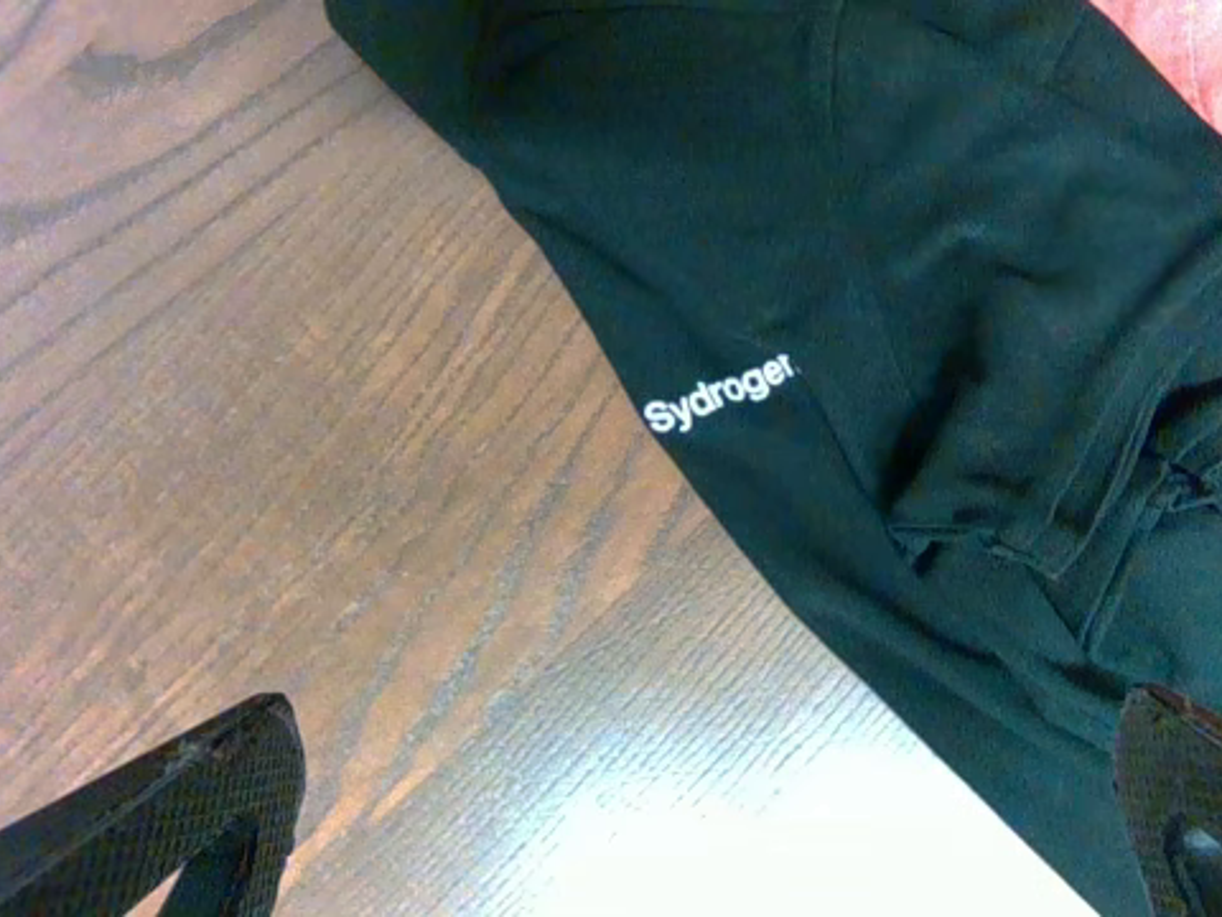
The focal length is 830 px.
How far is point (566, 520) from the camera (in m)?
0.310
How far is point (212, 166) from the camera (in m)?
0.307
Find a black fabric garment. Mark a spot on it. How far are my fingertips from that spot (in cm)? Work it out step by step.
Where the fingertips would meet: at (698, 758), depth ≈ 9.5 cm
Black fabric garment: at (948, 284), depth ≈ 29.7 cm
Forward = object depth - fingertip depth = 29.7 - 9.5 = 20.2 cm
Right of the fingertips ≈ 8.9 cm
Down from the fingertips ≈ -9.6 cm
Total distance = sqrt(forward^2 + right^2 + down^2) = sqrt(20.2^2 + 8.9^2 + (-9.6)^2) = 24.1 cm
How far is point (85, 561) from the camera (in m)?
0.306
